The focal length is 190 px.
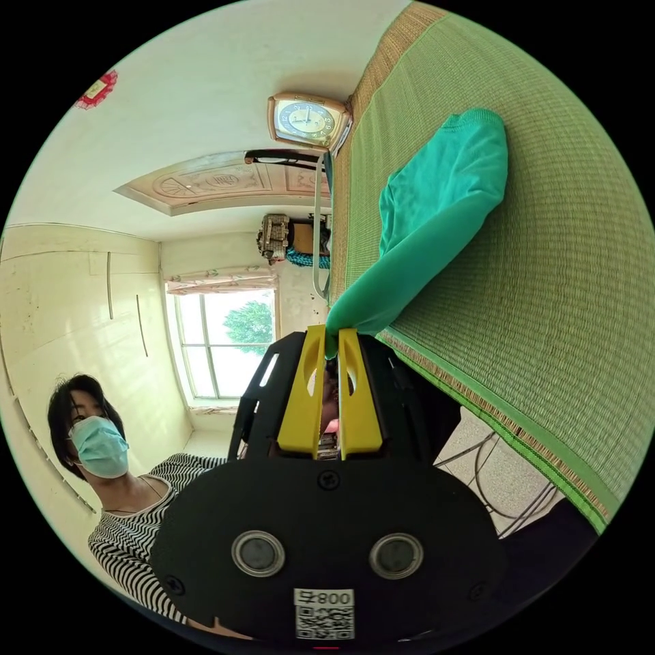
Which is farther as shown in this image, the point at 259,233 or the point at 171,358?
the point at 171,358

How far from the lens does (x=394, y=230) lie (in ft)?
1.155

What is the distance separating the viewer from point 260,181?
1.417 m

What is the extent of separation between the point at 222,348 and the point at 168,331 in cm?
120.4

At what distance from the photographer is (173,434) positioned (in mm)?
2795

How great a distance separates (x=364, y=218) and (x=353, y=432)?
0.641 m

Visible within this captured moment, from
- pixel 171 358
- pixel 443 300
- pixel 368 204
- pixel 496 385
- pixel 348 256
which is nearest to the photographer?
pixel 496 385

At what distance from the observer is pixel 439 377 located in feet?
0.863

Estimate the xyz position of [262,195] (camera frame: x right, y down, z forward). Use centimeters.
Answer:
(-76.9, -151.1, 172.9)

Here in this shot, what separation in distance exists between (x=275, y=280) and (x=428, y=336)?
3.089 m

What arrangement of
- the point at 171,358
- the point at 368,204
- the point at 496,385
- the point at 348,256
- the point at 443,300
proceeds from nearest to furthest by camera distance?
the point at 496,385 → the point at 443,300 → the point at 368,204 → the point at 348,256 → the point at 171,358

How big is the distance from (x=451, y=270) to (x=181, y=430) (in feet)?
16.467

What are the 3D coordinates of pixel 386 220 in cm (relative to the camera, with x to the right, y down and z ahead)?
(11.9, -24.6, 37.0)

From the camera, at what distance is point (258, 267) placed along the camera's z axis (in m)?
2.937

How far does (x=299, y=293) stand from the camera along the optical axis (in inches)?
127.05

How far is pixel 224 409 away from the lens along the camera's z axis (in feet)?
11.892

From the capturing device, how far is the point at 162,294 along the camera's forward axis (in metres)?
2.758

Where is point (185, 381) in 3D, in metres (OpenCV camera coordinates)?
(-3.244, 1.090, 3.478)

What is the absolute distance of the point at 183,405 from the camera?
3380 mm

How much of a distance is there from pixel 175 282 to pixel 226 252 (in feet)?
3.729

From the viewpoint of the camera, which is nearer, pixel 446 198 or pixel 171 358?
pixel 446 198

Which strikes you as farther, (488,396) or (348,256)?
(348,256)

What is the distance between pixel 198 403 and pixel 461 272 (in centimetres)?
499.3
